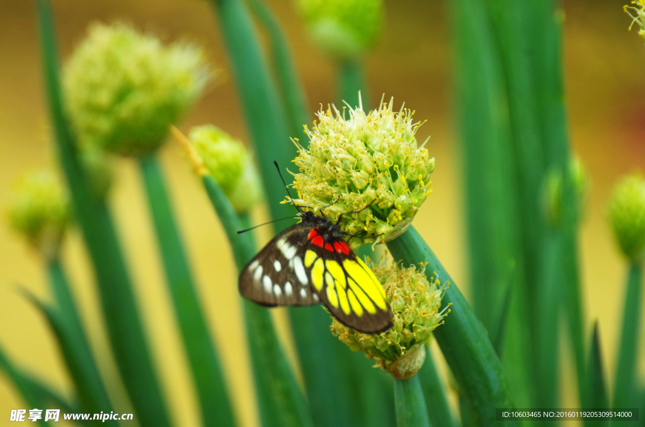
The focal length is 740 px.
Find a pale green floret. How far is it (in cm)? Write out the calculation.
Pixel: (366, 171)
Edges: (318, 113), (410, 220)
Size in pixels = √((410 - 318)² + (220 - 113)²) = 141 px
Physical size ≈ 4.6 cm
Distance from the camera = focal length × physical size / size in pixels = 740 × 4.6 / 141 = 24.1 cm
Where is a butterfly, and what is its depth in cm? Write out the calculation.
Pixel: (317, 275)
Edges: (239, 232), (391, 310)
Size in pixels = √((391 - 239)² + (310 - 232)²) = 171 px
Physical size ≈ 5.8 cm
Distance from the camera = focal length × physical size / size in pixels = 740 × 5.8 / 171 = 25.1 cm
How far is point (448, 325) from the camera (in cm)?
24.8
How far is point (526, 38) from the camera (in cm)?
34.5
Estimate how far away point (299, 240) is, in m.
0.265
